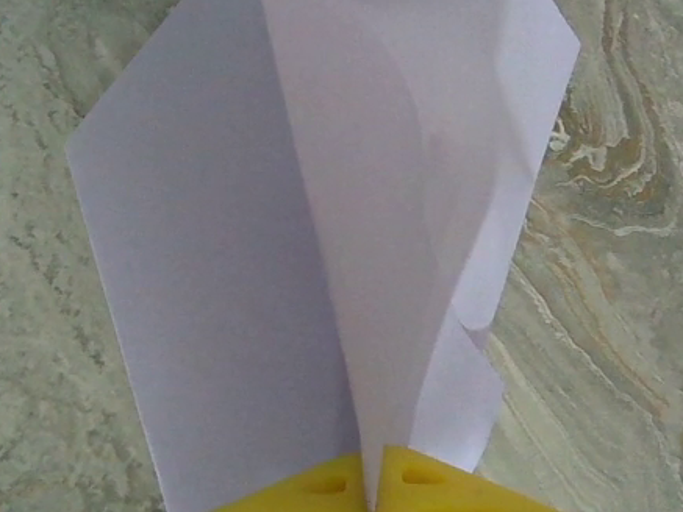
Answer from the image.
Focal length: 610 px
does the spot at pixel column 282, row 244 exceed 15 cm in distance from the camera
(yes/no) no
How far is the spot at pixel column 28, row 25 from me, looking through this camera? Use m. 0.14 m
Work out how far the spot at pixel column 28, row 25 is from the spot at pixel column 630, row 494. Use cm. 17 cm
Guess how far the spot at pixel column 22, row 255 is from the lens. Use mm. 117 mm
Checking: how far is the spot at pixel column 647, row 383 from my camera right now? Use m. 0.14 m
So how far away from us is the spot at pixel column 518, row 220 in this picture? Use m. 0.15 m
